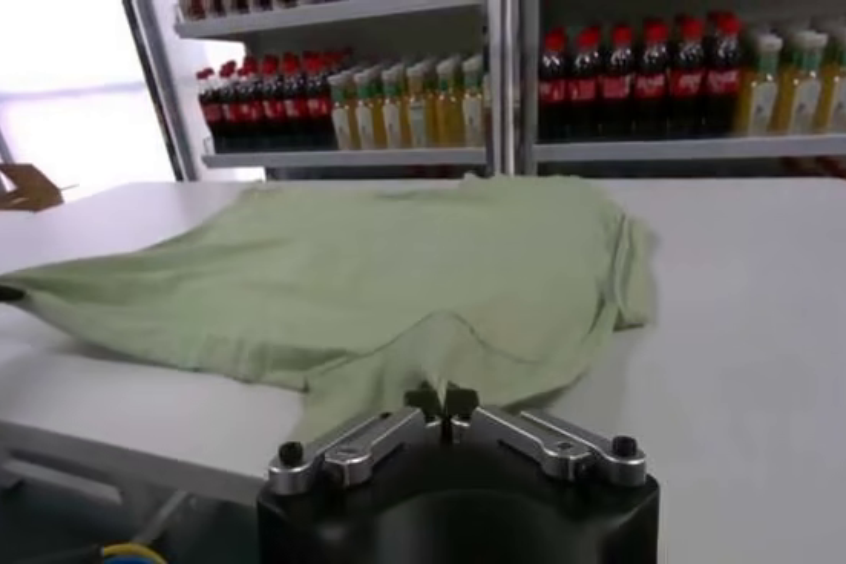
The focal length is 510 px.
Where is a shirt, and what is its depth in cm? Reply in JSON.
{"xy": [379, 267], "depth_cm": 52.6}
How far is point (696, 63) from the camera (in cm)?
107.1
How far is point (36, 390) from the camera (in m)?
0.391
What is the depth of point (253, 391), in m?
0.363
